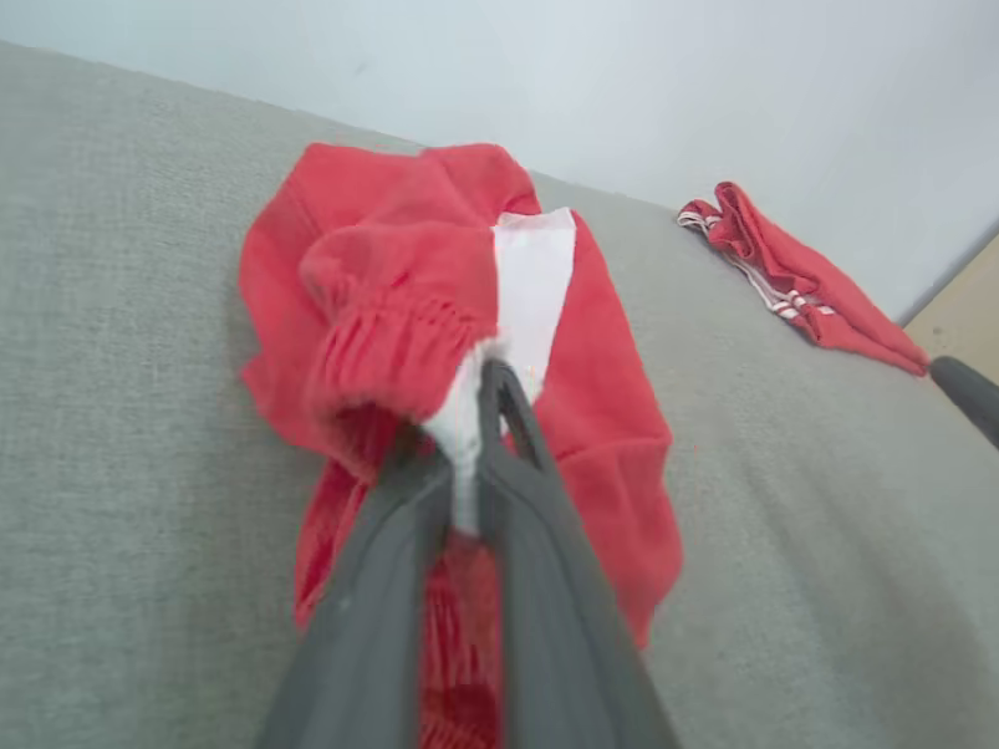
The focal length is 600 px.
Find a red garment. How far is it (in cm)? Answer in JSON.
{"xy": [811, 294], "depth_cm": 46.1}
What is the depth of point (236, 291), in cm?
21.7
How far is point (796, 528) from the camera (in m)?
0.270
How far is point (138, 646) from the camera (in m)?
0.132
